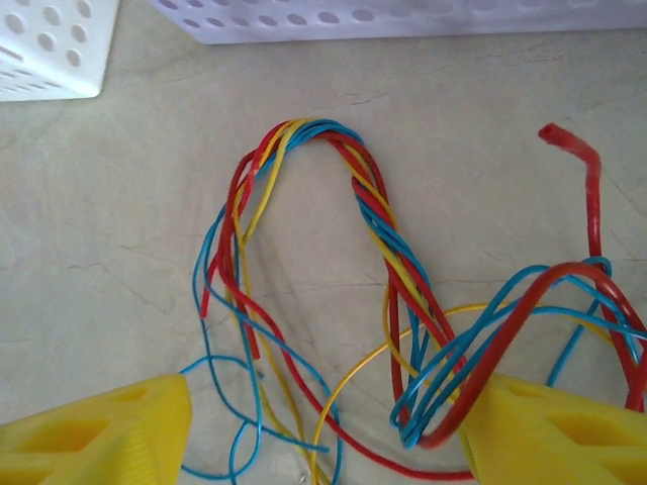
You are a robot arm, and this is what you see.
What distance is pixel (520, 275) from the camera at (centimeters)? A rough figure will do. It's roughly 14 centimeters from the lens.
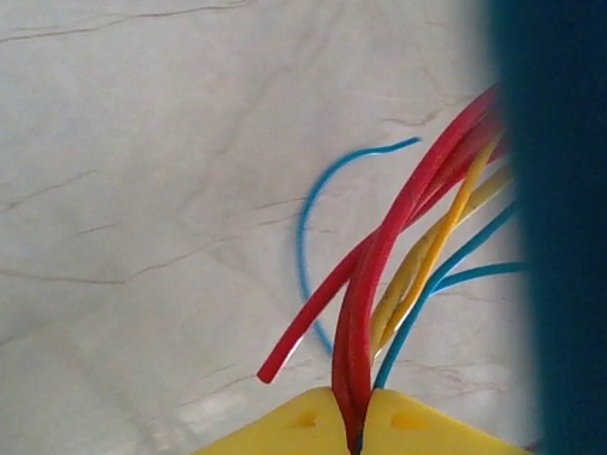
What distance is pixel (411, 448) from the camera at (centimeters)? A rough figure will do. It's roughly 7 centimeters from the lens.
